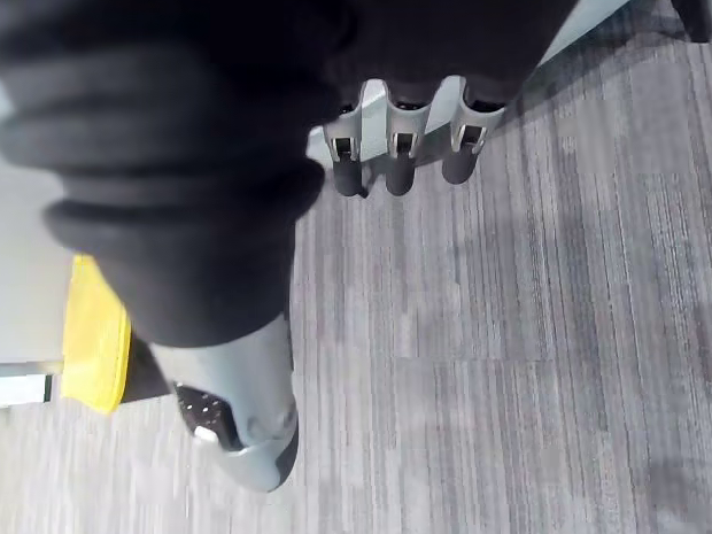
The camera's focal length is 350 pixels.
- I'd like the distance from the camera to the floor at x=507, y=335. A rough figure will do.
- 62 centimetres
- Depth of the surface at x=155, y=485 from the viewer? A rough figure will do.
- 137 centimetres
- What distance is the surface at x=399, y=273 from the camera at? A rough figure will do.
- 80 centimetres
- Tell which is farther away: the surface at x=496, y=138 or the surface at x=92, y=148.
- The surface at x=496, y=138
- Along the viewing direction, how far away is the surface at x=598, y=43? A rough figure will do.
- 60 centimetres
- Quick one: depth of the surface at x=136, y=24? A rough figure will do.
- 3 centimetres
